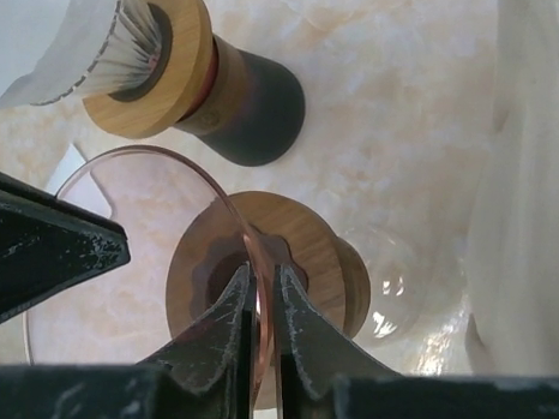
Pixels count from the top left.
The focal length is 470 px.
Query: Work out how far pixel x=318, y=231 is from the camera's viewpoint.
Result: 20.4 cm
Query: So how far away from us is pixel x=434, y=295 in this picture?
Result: 31.4 cm
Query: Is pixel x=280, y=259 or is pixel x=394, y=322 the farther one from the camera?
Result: pixel x=394, y=322
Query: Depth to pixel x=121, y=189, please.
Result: 19.3 cm
